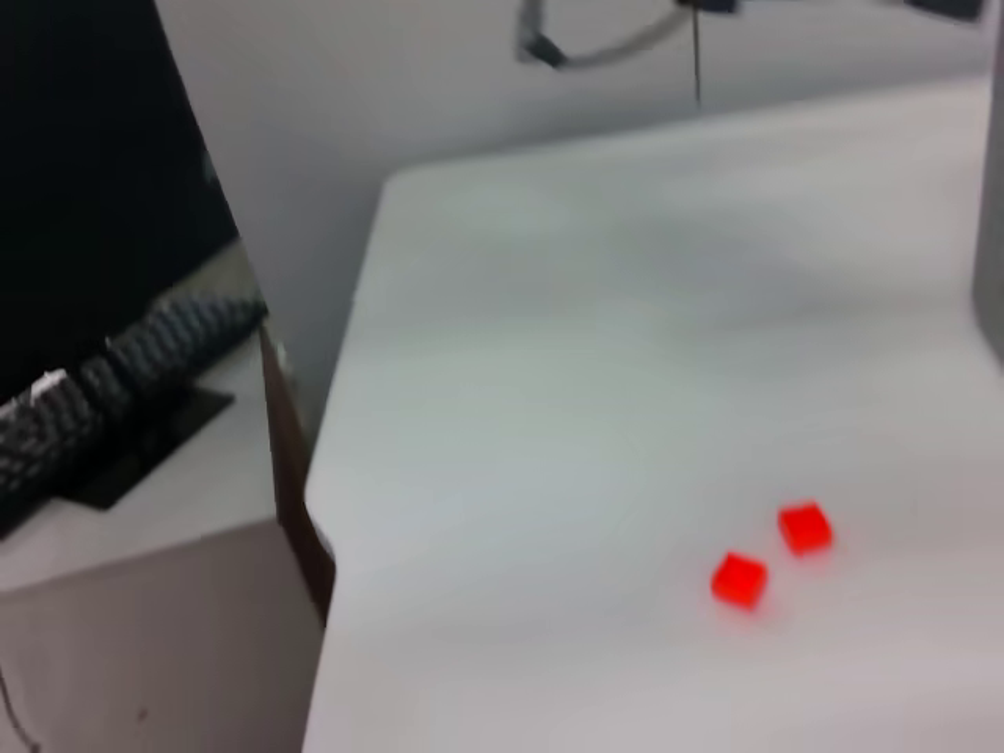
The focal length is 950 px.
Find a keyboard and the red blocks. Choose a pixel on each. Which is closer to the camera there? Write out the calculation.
Keyboard: at (143, 361), depth ≈ 95.4 cm
Red blocks: at (738, 579), depth ≈ 35.9 cm
Depths: 35.9 < 95.4
Answer: red blocks
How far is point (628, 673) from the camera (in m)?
0.343
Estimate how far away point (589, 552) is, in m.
0.391
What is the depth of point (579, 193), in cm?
64.8
